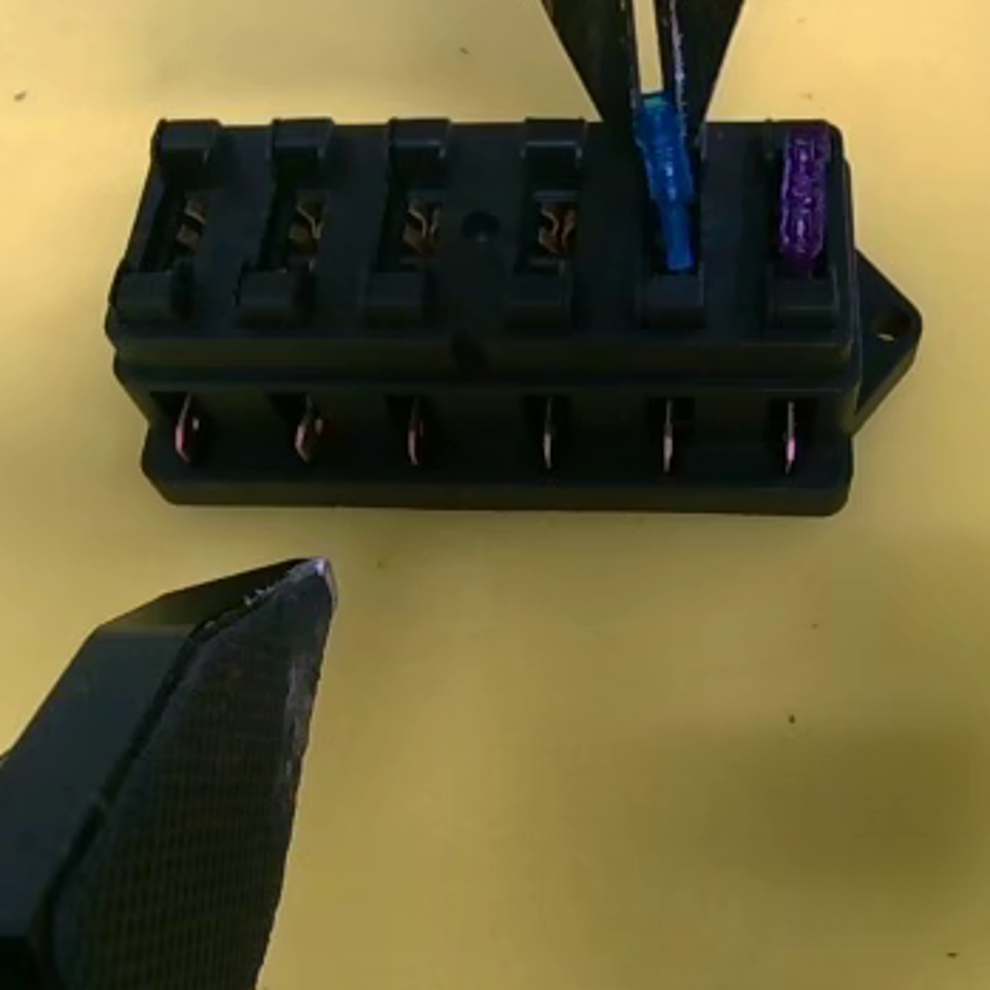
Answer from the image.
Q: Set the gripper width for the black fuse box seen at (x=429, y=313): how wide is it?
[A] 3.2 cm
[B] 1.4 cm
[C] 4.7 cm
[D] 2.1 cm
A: C
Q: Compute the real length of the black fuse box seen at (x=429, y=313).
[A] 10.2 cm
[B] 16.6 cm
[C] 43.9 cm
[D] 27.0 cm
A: A
